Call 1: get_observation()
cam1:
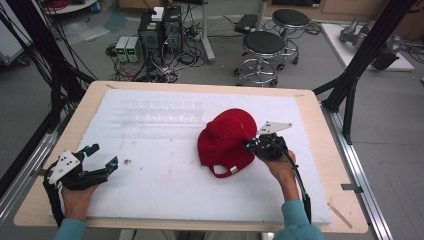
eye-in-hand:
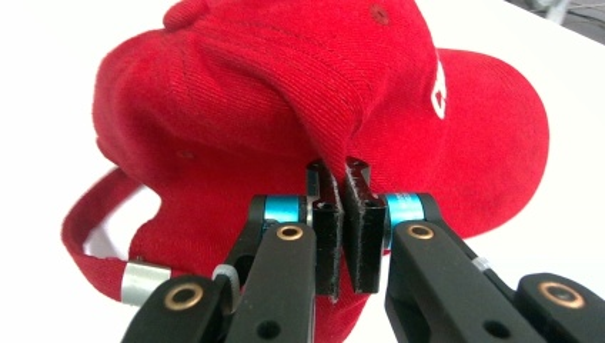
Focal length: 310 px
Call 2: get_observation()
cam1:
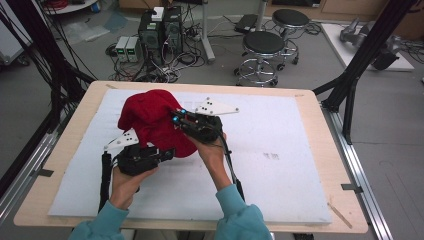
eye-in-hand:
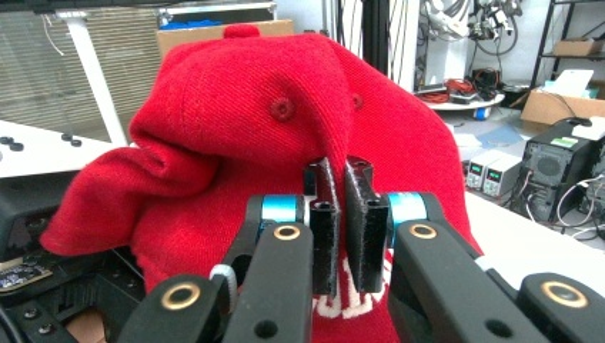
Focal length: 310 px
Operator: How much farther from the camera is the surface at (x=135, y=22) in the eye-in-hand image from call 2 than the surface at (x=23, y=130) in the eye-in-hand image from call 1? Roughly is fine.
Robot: 220 centimetres
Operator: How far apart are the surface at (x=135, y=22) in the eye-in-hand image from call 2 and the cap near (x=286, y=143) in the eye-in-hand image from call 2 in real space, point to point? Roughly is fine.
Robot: ~287 centimetres
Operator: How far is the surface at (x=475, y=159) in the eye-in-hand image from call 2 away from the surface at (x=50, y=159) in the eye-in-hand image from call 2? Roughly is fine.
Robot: ~175 centimetres
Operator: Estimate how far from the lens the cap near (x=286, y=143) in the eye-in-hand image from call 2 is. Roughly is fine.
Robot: ~10 centimetres
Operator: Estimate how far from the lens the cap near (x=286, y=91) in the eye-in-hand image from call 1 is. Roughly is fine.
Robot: ~9 centimetres
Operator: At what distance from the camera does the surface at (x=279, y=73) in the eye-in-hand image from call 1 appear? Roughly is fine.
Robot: ~9 centimetres
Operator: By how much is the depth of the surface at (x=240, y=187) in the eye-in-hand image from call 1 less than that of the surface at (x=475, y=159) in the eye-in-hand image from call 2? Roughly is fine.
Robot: 145 centimetres
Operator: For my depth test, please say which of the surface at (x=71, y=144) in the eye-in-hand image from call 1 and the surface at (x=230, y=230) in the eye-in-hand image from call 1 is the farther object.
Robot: the surface at (x=71, y=144) in the eye-in-hand image from call 1
